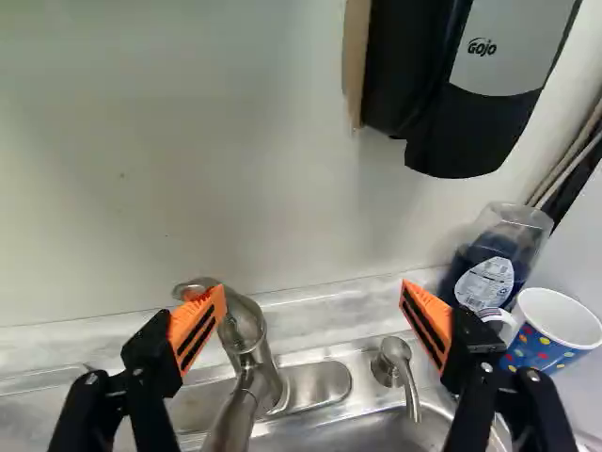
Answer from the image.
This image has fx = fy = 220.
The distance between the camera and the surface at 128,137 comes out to 20.6 centimetres.
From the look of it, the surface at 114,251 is 26.9 centimetres from the camera.
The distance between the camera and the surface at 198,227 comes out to 27.4 centimetres.
